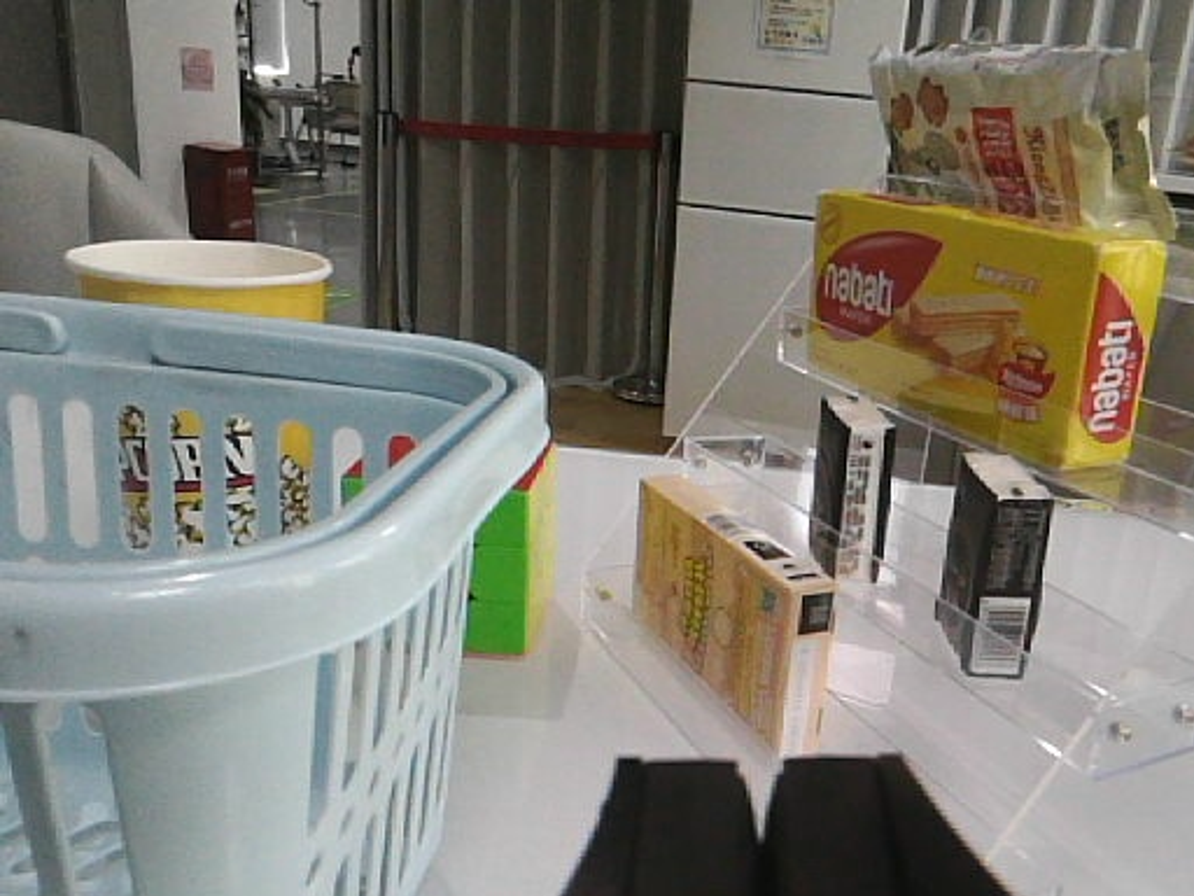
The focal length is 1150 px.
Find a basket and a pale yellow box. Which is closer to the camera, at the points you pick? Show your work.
Basket: pixel (229, 640), depth: about 20.6 cm
Pale yellow box: pixel (1008, 327), depth: about 47.5 cm
Compare the depths: 20.6 < 47.5
Closer to the camera: basket
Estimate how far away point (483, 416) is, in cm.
33.2
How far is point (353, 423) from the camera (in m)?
0.399
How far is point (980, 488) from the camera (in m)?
0.428
